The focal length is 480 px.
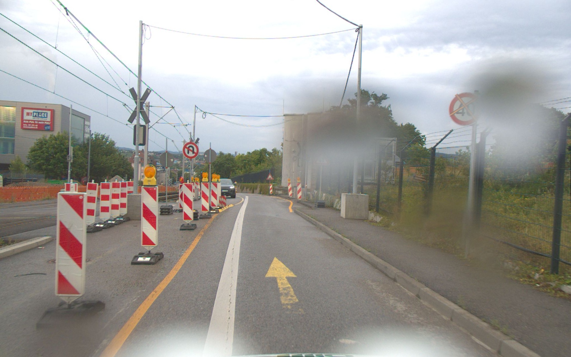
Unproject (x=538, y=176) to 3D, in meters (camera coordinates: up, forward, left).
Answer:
(-0.01, 14.57, -7.53)

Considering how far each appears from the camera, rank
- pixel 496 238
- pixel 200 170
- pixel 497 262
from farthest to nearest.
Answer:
pixel 200 170
pixel 496 238
pixel 497 262

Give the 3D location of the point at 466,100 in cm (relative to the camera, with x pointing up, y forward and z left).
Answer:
(133, 886, -326)

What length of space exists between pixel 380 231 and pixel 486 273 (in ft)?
20.1

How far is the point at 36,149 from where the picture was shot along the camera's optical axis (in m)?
79.7

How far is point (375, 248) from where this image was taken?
9990 millimetres

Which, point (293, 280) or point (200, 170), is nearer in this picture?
point (293, 280)

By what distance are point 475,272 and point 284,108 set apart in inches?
1988

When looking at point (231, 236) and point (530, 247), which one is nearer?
point (530, 247)

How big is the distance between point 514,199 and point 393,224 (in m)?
3.47

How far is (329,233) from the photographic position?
42.9 ft

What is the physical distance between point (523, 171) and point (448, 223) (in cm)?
596

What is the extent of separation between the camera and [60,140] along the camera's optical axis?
79.4 metres

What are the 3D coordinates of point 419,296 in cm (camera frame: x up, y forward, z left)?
(-151, 629, -170)

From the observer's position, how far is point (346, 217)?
56.6ft

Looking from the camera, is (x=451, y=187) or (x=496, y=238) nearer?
(x=496, y=238)

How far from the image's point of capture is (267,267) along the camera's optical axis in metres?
8.21

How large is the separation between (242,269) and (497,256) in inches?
169

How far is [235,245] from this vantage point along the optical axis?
428 inches

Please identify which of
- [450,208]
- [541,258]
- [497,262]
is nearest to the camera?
[541,258]

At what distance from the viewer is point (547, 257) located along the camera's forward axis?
6932 millimetres

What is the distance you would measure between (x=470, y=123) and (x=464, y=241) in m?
2.38

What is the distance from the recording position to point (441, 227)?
11006 millimetres
